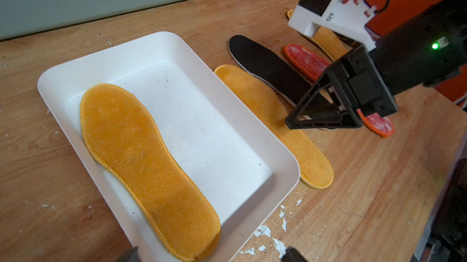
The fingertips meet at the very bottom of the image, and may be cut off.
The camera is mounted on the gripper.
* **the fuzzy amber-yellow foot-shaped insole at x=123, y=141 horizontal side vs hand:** left
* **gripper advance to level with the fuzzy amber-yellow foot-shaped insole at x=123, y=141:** 141 millimetres
